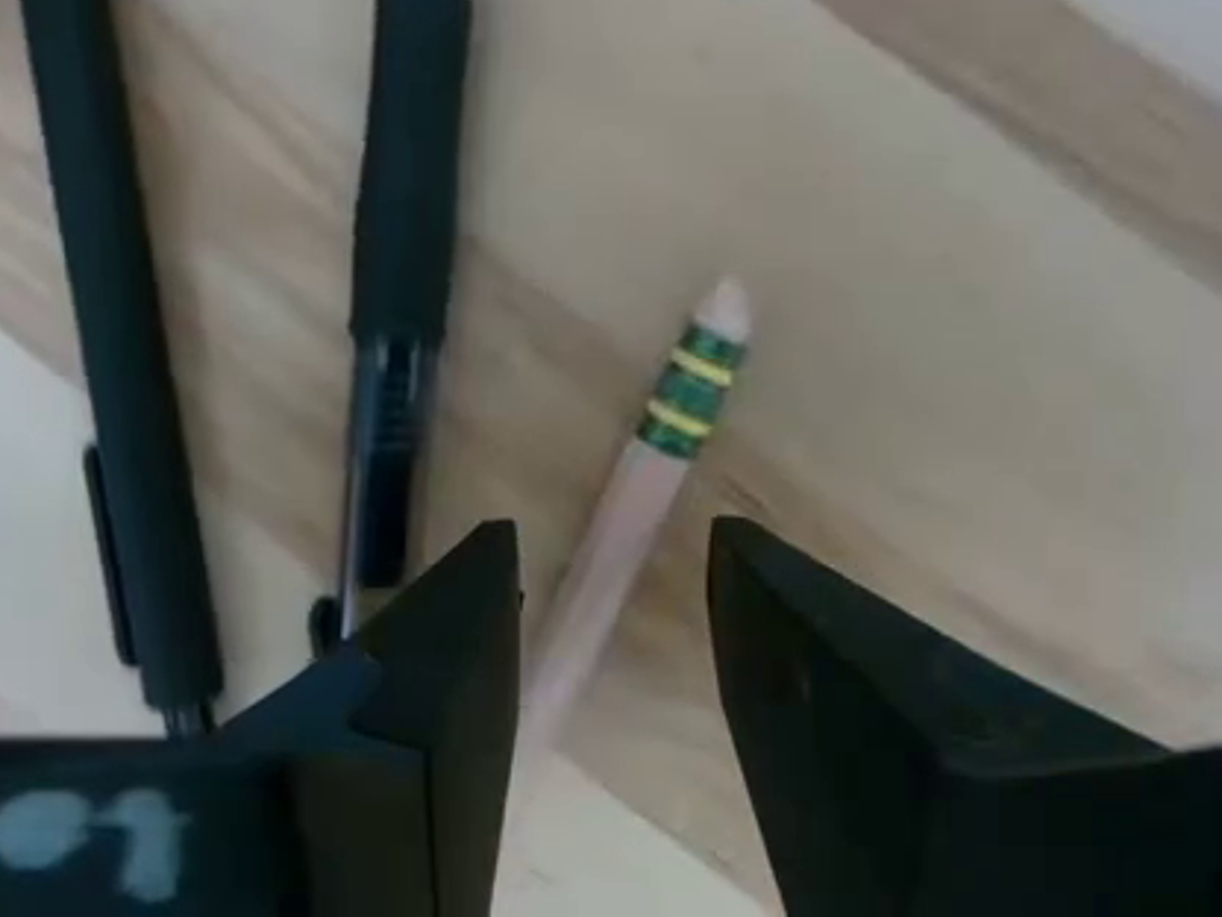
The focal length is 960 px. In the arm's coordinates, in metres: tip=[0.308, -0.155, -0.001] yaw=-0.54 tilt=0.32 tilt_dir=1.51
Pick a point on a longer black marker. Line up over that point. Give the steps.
Longer black marker: pixel (113, 301)
Going straight down, the gripper lands at: (626, 552)
Gap right in the image ≈ -0.061 m
Gap up in the image ≈ 0.031 m
Image right, in the arm's axes = (cos(yaw), sin(yaw)) = (cos(-0.54), sin(-0.54)) = (0.858, -0.514)
Image up, in the arm's axes = (-sin(yaw), cos(yaw)) = (0.514, 0.858)
Move = gap right × image right + gap up × image up = -0.061 × (0.858, -0.514) + 0.031 × (0.514, 0.858) = (-0.036, 0.058) m
Goal = tip + move = (0.308, -0.155) + (-0.036, 0.058) = (0.272, -0.097) m
Length of the move = √((-0.036)² + 0.058²) = 0.068 m
Lined up before the move (within 0.02 m)? 0.068 ≥ 0.02, so no
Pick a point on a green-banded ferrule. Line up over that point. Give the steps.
Green-banded ferrule: pixel (691, 389)
Going straight down, the gripper lands at: (626, 552)
Gap right in the image ≈ 0.008 m
Gap up in the image ≈ 0.020 m
Image right, in the arm's axes = (cos(yaw), sin(yaw)) = (cos(-0.54), sin(-0.54)) = (0.858, -0.514)
Image up, in the arm's axes = (-sin(yaw), cos(yaw)) = (0.514, 0.858)
Move = gap right × image right + gap up × image up = 0.008 × (0.858, -0.514) + 0.020 × (0.514, 0.858) = (0.017, 0.013) m
Goal = tip + move = (0.308, -0.155) + (0.017, 0.013) = (0.325, -0.142) m
Length of the move = √(0.017² + 0.013²) = 0.021 m
Lined up before the move (within 0.02 m)? 0.021 ≥ 0.02, so no
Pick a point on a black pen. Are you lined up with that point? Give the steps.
Black pen: pixel (403, 186)
Going straight down, the gripper lands at: (626, 552)
Gap right in the image ≈ -0.024 m
Gap up in the image ≈ 0.044 m
Image right, in the arm's axes = (cos(yaw), sin(yaw)) = (cos(-0.54), sin(-0.54)) = (0.858, -0.514)
Image up, in the arm's axes = (-sin(yaw), cos(yaw)) = (0.514, 0.858)
Move = gap right × image right + gap up × image up = -0.024 × (0.858, -0.514) + 0.044 × (0.514, 0.858) = (0.002, 0.050) m
Goal = tip + move = (0.308, -0.155) + (0.002, 0.050) = (0.310, -0.105) m
Length of the move = √(0.002² + 0.050²) = 0.050 m
Lined up (within 0.02 m)? 0.050 ≥ 0.02, so no
